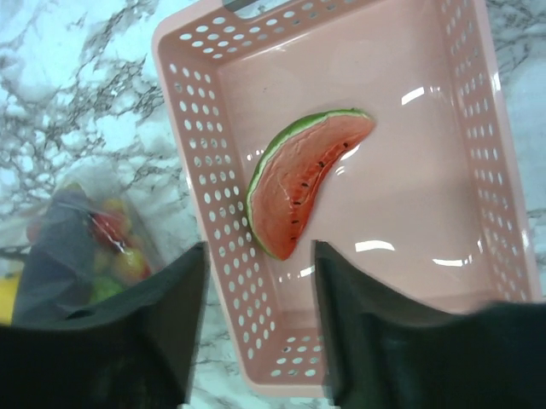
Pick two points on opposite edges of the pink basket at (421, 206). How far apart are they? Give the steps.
True size ≈ 20.7 cm
Edge pixels: (197, 210), (513, 148)
Size in pixels = √((513 − 197)² + (210 − 148)²) = 322 px
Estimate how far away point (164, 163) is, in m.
0.358
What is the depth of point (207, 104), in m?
0.290
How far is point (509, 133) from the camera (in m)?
0.181
